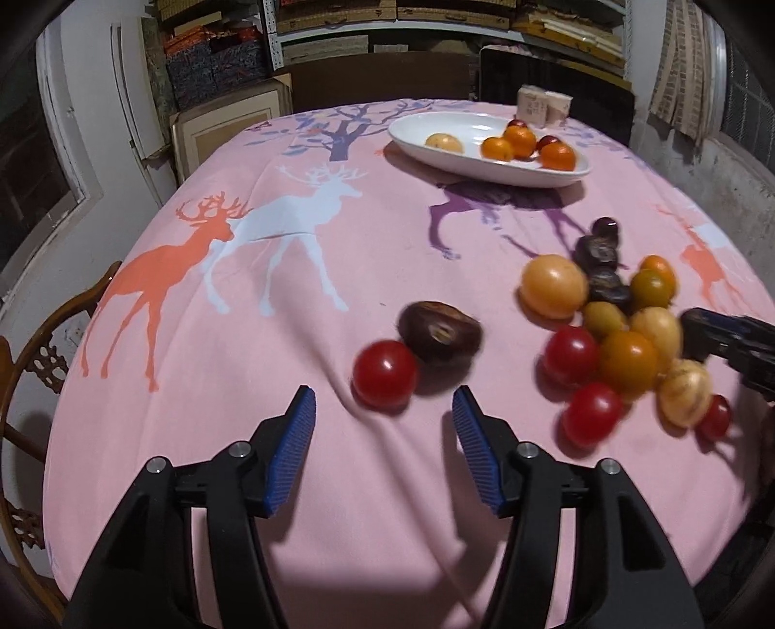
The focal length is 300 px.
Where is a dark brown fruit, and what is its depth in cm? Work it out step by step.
Position in the image: (440, 335)
Edge pixels: (401, 313), (474, 355)
Size in the image = sqrt((474 - 401)^2 + (355 - 313)^2) = 84 px
True size: about 3.8 cm
Depth = focal length * true size / size in the image = 300 * 3.8 / 84 = 13.6 cm
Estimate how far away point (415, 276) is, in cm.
18.7
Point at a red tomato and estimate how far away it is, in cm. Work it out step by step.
Position in the image: (386, 367)
Edge pixels: (385, 340), (385, 408)
Size in the image = 408 - 340 = 68 px
True size: about 2.9 cm
Depth = focal length * true size / size in the image = 300 * 2.9 / 68 = 12.8 cm
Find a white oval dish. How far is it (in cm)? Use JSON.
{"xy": [410, 132], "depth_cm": 33.7}
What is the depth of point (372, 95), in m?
1.08
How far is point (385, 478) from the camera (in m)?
0.11
